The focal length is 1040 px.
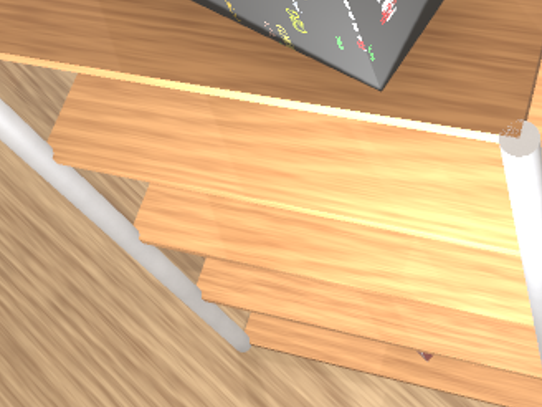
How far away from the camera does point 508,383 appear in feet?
3.799

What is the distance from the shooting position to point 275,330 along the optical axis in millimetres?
1261

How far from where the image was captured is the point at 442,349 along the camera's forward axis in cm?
101.8

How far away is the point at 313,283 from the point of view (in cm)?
108.3

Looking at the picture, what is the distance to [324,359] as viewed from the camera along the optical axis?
122.9cm

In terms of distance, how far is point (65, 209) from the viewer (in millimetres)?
1422

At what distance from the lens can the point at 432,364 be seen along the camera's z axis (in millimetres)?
1190
